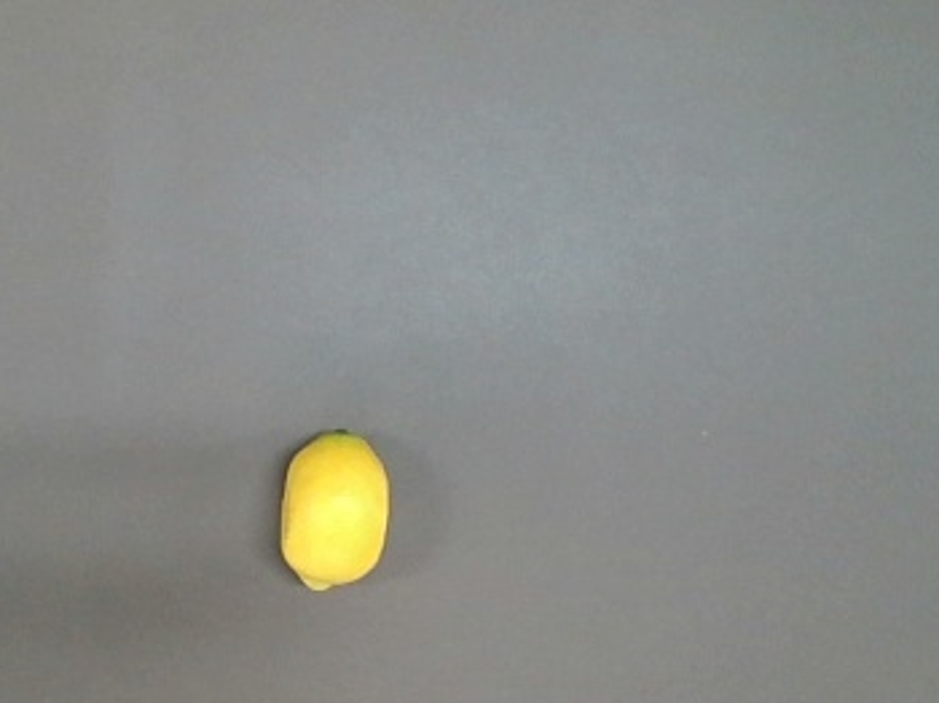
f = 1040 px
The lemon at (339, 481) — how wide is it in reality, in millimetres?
Somewhere near 57 millimetres.
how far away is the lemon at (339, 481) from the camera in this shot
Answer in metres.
That's 0.560 metres.
